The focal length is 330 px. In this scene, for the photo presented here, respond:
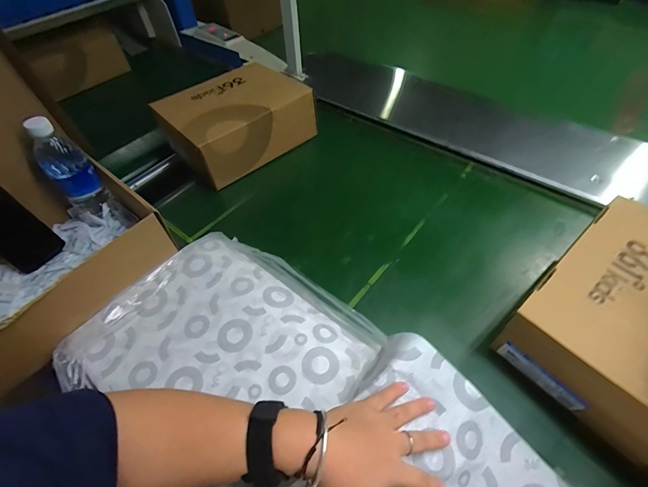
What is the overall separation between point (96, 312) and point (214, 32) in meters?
0.92

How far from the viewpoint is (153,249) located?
493mm

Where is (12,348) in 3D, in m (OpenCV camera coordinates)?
(-0.358, 0.120, 0.381)

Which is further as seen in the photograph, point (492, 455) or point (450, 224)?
point (450, 224)

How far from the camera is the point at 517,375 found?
46.4cm

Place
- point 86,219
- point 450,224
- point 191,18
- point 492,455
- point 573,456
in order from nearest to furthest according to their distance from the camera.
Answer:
1. point 492,455
2. point 573,456
3. point 86,219
4. point 450,224
5. point 191,18

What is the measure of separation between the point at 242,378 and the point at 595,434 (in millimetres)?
440

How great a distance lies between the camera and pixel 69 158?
498mm

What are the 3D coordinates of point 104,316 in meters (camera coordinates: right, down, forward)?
(-0.303, 0.101, 0.456)

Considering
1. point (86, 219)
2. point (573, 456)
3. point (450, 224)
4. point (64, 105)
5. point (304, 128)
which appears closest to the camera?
point (573, 456)

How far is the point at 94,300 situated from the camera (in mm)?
449

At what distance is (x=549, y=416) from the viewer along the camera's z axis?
43.1 centimetres

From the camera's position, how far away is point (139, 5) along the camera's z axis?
90.3cm

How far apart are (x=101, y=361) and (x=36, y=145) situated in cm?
30.7

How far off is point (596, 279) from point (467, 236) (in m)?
0.21

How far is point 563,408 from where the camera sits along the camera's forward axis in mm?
429

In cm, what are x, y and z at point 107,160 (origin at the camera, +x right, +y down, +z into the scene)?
(-51.6, -19.7, 78.8)

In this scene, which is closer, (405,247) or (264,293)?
(264,293)

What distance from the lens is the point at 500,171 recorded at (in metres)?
0.69

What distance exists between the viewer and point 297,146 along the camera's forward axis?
0.77 metres

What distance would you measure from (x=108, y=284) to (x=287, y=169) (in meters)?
0.46

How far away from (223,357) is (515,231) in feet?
1.75

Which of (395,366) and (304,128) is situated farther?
(304,128)
